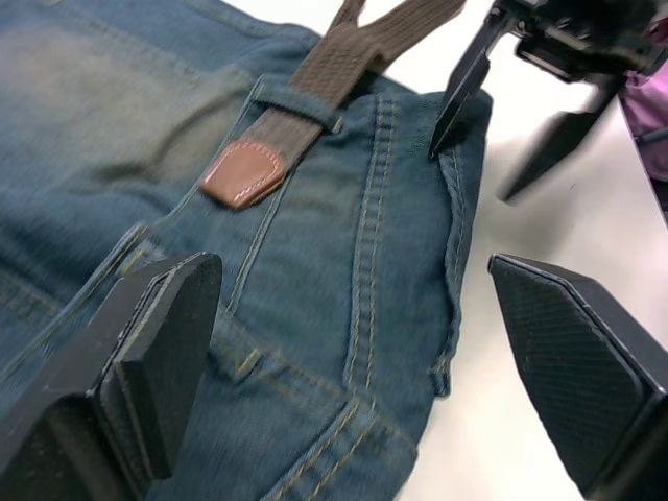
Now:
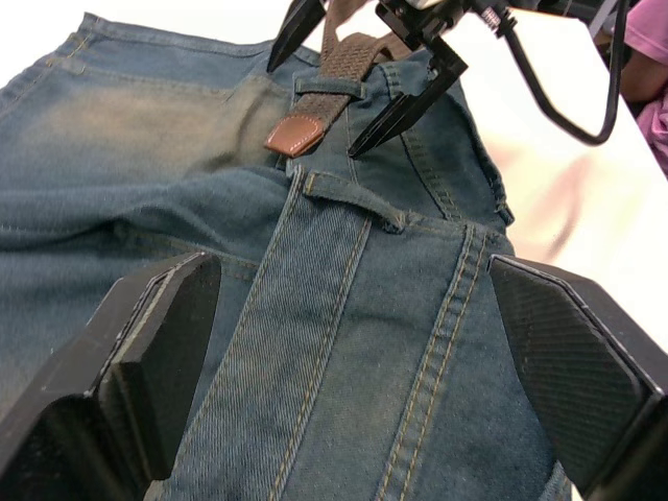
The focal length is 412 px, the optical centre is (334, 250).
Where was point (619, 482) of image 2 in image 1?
on the gripper
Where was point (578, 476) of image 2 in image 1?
on the gripper
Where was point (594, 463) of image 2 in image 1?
on the gripper
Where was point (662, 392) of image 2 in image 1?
on the gripper
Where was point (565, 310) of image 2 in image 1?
on the gripper
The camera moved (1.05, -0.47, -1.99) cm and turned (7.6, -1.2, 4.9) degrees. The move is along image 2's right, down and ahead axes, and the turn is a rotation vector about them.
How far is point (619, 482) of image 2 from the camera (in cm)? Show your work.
In image 1: it moves with the camera, so can't triangulate
Depth ≈ 6.2 cm
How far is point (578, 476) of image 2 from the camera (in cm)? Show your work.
In image 1: it moves with the camera, so can't triangulate
Depth ≈ 6.9 cm
